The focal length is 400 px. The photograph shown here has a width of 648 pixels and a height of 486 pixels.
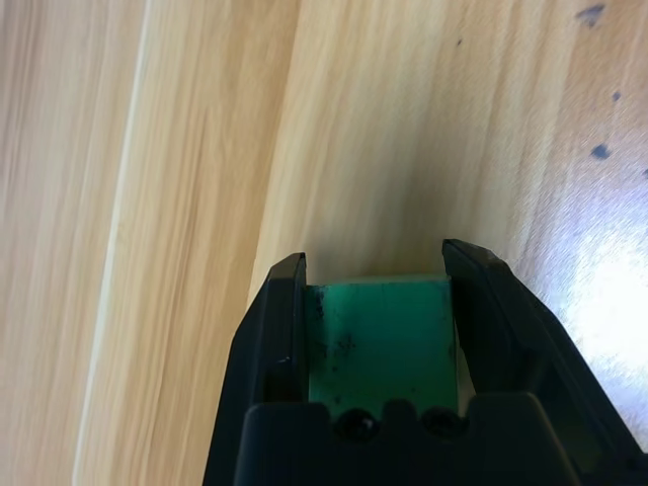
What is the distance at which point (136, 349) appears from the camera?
0.195 m

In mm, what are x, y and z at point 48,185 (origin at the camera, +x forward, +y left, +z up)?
(222, 154, 33)

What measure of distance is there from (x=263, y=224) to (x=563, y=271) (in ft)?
0.370

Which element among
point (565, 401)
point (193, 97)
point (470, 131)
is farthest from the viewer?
point (193, 97)

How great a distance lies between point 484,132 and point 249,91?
0.101m

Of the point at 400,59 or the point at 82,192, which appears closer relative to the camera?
the point at 400,59

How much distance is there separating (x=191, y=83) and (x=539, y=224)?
0.162m

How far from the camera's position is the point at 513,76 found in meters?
0.134

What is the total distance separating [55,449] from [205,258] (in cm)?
14.9

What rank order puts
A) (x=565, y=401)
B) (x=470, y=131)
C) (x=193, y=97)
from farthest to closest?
(x=193, y=97) → (x=470, y=131) → (x=565, y=401)

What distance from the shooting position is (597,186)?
4.95 inches

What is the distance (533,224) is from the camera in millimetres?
132

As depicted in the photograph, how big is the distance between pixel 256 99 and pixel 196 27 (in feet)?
0.173

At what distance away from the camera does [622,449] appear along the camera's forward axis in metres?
0.064

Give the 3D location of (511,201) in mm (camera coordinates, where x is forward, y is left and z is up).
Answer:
(133, -63, 15)

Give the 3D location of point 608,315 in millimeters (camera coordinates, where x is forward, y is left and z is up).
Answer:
(125, -89, -22)

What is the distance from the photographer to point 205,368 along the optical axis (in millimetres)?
179

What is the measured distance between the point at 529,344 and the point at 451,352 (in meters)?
0.028

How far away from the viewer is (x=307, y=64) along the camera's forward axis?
0.166 m

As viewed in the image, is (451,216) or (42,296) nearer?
(451,216)

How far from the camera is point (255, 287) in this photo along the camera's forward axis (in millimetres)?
170

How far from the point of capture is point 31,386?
0.746 feet

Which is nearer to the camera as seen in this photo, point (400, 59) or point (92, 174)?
point (400, 59)
